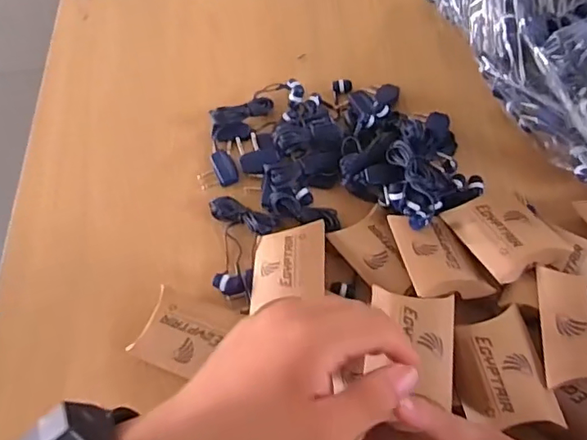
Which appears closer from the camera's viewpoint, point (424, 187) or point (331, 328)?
point (331, 328)

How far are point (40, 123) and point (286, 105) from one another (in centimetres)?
23.2

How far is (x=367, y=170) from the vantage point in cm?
42.8

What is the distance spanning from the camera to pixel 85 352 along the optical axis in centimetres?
39.7

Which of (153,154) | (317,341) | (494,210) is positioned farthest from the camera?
(153,154)

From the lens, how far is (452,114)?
48.9 centimetres

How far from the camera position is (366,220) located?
419 mm

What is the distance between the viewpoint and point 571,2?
15.13 inches

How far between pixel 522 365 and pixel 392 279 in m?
0.100

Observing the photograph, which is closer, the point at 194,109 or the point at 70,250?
the point at 70,250

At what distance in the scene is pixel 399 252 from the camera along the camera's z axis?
1.292 feet

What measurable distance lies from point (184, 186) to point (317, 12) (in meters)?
0.250

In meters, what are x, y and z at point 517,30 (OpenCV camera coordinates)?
(0.171, -0.145, 0.407)

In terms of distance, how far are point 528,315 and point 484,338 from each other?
36mm

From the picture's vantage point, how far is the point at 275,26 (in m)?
0.568

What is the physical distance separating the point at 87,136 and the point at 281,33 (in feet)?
0.732

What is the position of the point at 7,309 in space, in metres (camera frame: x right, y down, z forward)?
(-0.219, 0.069, 0.418)

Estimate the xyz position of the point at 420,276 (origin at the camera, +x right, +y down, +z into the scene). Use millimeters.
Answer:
(88, 39, 374)

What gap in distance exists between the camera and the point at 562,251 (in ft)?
1.209

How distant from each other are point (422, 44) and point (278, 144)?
20.6cm

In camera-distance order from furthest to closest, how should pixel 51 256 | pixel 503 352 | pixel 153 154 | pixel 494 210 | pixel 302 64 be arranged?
pixel 302 64 → pixel 153 154 → pixel 51 256 → pixel 494 210 → pixel 503 352

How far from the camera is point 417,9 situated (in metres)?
0.556
